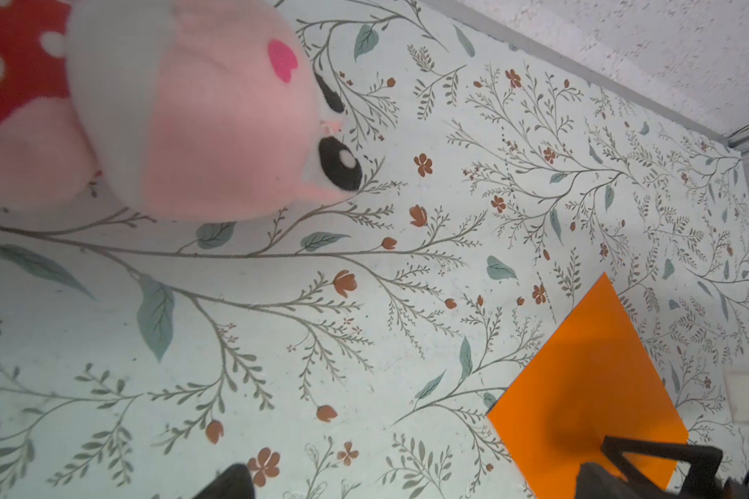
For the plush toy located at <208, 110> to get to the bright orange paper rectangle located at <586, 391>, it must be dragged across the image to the right.
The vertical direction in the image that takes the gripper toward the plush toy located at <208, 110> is up.
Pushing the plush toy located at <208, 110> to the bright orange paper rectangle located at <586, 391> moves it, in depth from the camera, farther
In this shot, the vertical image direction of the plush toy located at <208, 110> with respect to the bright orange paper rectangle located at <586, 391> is up.
